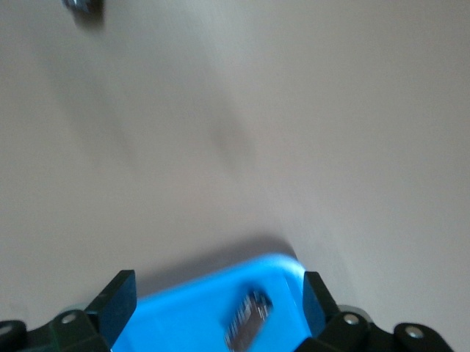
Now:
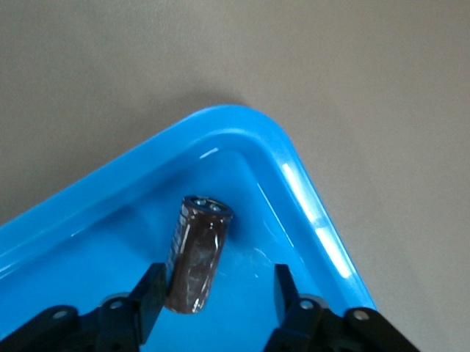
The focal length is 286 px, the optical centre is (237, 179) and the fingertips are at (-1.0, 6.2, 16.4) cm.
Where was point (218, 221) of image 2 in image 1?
[264, 306]
